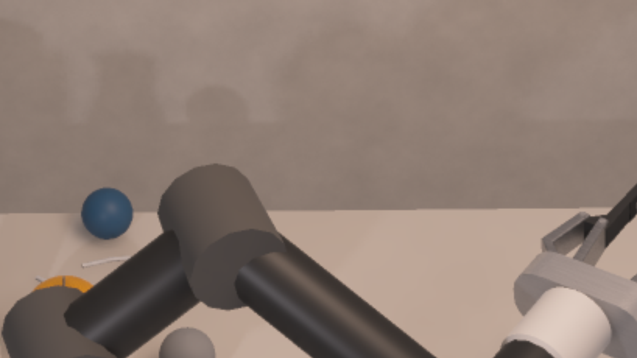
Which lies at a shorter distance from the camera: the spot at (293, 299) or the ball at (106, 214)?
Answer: The nearer one is the spot at (293, 299).
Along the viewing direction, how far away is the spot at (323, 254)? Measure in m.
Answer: The depth is 1.56 metres.
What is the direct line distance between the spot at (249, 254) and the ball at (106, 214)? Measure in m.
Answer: 0.39 metres
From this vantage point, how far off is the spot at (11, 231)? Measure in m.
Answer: About 1.56 metres.
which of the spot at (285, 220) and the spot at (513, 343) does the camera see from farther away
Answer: I think the spot at (285, 220).
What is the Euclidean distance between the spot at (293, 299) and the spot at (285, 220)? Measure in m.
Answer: Best guess: 0.43 metres.
